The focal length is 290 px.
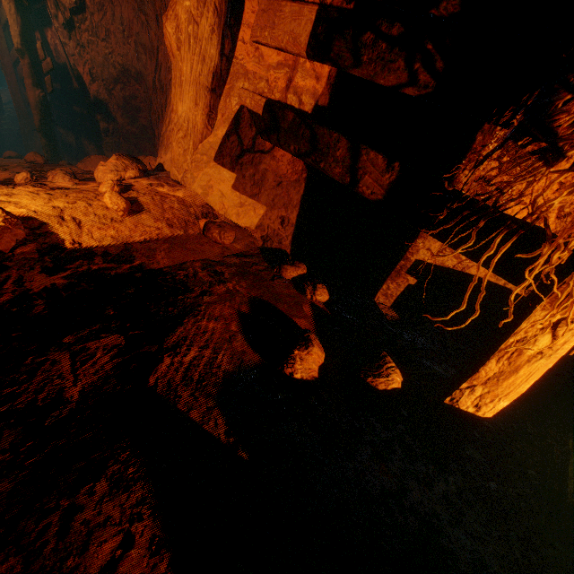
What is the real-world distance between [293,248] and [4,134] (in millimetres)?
12040

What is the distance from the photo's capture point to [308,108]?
2.02 m

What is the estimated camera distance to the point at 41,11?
5770 millimetres

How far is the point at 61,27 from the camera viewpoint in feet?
16.9

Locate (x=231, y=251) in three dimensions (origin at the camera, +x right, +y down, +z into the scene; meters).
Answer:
(-0.44, -0.28, 2.26)

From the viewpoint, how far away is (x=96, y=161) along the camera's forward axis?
3777 millimetres

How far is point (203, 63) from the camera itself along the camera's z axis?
202cm

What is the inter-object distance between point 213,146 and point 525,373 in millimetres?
2405

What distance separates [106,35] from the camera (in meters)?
4.26

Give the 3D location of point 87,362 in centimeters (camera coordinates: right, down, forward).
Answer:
(-88, 34, 127)

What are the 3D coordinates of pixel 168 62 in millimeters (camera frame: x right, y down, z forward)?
(-1389, -2627, 3355)

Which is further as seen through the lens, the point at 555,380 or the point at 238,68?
the point at 238,68

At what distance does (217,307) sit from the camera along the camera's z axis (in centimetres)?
177

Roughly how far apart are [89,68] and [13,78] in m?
3.56

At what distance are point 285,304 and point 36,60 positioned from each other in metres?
7.02

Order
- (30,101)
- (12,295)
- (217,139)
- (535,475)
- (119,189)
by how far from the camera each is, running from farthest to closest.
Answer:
(30,101) > (217,139) > (119,189) > (535,475) > (12,295)

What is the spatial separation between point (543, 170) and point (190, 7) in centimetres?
221

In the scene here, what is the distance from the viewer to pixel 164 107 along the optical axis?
148 inches

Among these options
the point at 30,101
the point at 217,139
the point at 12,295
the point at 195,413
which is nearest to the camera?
the point at 195,413

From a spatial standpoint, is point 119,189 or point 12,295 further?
point 119,189

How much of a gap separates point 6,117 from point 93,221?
1336 cm

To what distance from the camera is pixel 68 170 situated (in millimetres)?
2877
